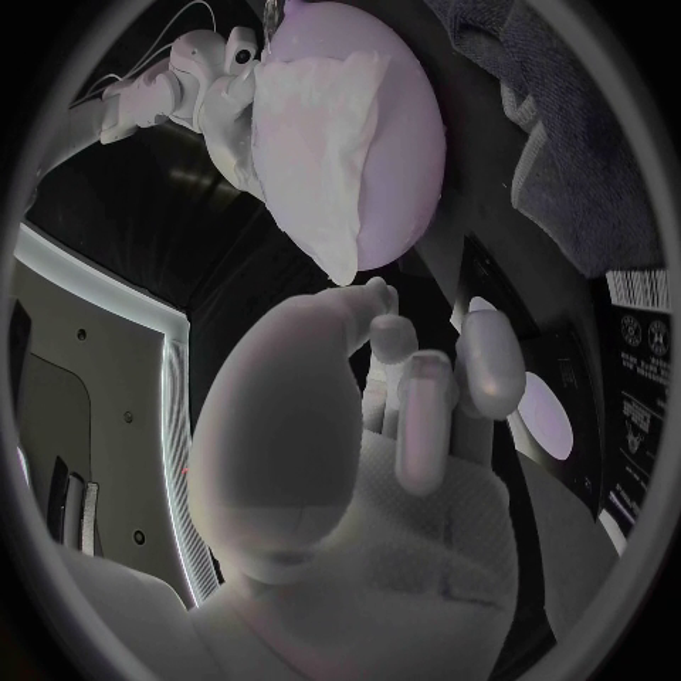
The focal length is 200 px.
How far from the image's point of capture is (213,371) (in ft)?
3.347

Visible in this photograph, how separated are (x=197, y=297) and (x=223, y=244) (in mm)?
455

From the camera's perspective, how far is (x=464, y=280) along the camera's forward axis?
0.209 meters

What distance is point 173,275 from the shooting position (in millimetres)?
1063

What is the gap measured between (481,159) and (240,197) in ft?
4.548

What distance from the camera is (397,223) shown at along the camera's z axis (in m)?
0.132

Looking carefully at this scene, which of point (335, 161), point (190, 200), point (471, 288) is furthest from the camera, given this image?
point (190, 200)

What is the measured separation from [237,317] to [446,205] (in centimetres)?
111.2

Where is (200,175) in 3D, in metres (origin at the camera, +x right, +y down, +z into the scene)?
(-0.849, -0.789, 0.783)

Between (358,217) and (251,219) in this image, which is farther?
(251,219)

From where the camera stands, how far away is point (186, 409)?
1.057m

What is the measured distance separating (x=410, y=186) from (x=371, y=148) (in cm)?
3.8

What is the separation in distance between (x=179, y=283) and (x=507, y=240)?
5.727 ft

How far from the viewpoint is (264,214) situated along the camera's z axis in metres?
1.104

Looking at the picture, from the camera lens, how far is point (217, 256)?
1.208 metres

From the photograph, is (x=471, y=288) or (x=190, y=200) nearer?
(x=471, y=288)

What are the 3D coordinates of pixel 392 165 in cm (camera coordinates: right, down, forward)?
(3.0, -8.9, 9.9)

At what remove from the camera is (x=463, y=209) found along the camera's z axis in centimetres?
15.0

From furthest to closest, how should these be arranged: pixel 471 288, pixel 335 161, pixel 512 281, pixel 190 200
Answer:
pixel 190 200 → pixel 471 288 → pixel 512 281 → pixel 335 161

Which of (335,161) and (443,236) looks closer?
(335,161)

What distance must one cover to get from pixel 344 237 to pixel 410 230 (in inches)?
2.23

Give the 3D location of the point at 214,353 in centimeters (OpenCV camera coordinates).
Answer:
(-81.8, 6.2, 105.4)

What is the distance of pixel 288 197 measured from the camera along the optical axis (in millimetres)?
122
